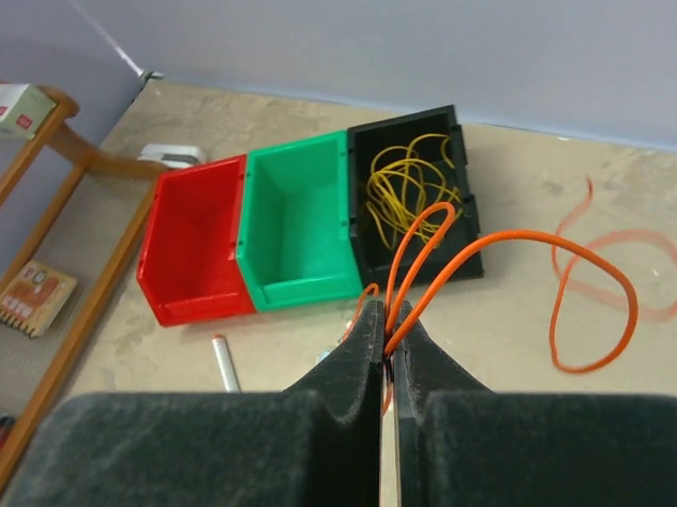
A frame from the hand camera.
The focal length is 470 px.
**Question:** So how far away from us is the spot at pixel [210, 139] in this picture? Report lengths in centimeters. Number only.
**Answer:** 71.8

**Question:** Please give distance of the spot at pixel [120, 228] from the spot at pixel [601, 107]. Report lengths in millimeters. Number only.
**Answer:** 634

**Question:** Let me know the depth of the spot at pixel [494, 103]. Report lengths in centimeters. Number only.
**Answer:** 53.2

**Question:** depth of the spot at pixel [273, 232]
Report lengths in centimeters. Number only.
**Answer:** 55.8

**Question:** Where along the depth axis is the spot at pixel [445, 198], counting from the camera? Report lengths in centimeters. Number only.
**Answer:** 51.1

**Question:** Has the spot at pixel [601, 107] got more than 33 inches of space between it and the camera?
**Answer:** nope

